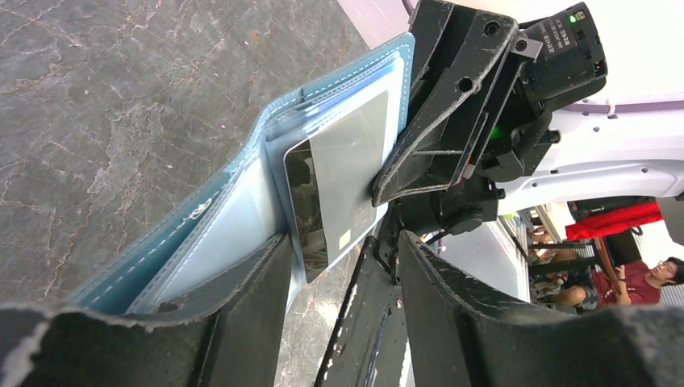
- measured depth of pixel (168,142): 29 cm.
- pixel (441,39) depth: 19 cm.
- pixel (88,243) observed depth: 22 cm.
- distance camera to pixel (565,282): 337 cm.
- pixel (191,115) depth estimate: 31 cm.
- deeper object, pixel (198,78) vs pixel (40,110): Pixel (198,78).
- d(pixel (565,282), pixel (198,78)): 391 cm.
